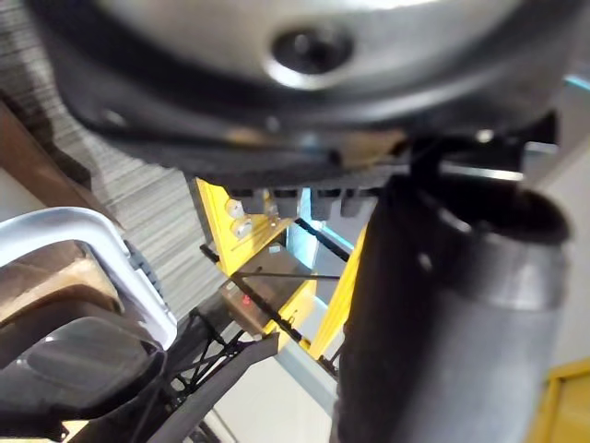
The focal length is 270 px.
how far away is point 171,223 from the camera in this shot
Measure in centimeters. The camera is 115.0 centimeters from point 171,223.
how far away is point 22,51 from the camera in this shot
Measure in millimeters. 532 millimeters.
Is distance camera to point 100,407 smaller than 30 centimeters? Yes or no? no
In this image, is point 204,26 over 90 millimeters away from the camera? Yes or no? no
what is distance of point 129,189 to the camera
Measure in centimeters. 91.3 centimeters, roughly.
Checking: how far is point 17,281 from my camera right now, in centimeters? Approximately 25.4 centimeters.
